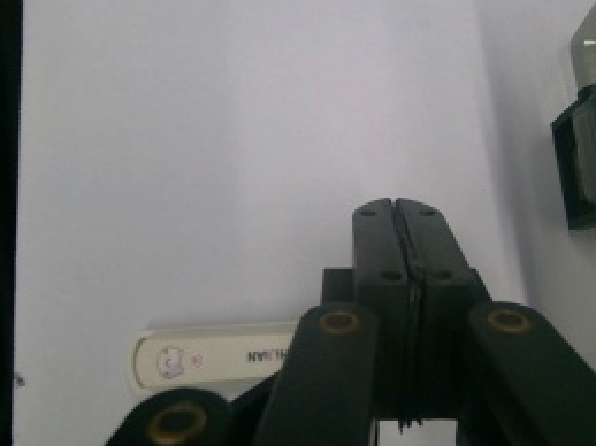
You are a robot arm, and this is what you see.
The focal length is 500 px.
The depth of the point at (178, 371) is 12.3 cm.
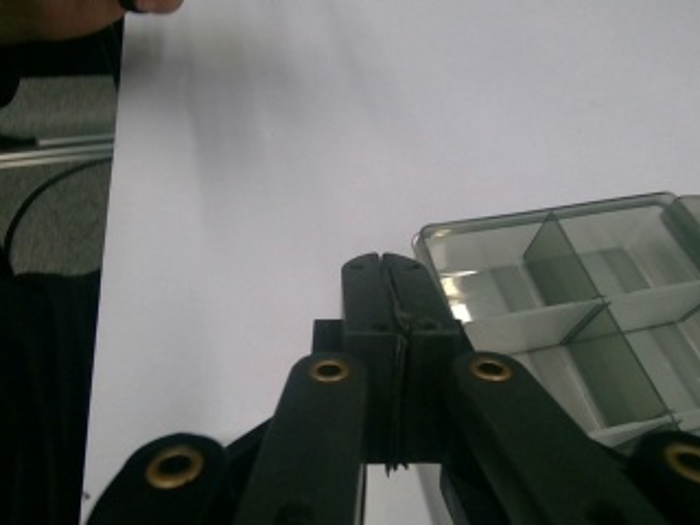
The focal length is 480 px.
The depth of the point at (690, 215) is 22.5 cm.
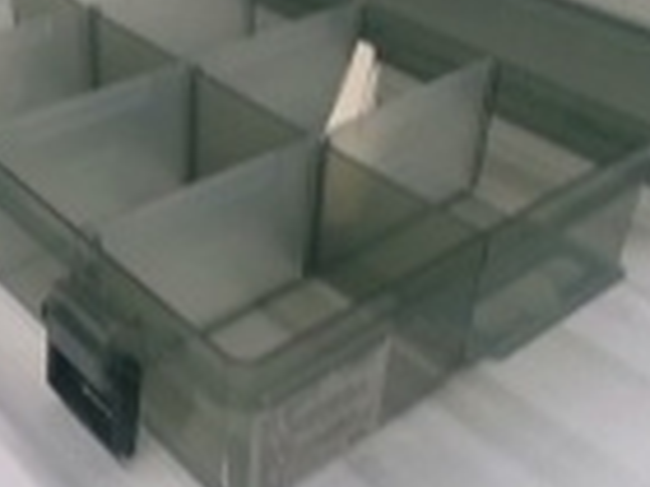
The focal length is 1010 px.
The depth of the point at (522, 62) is 35.5 cm.
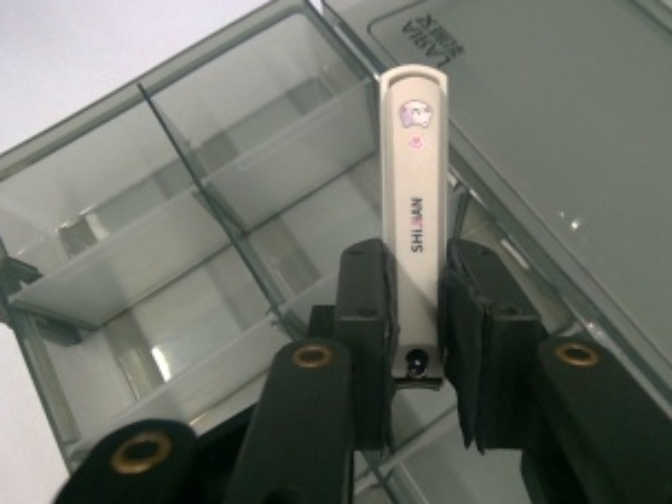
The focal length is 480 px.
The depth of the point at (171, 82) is 16.8 cm.
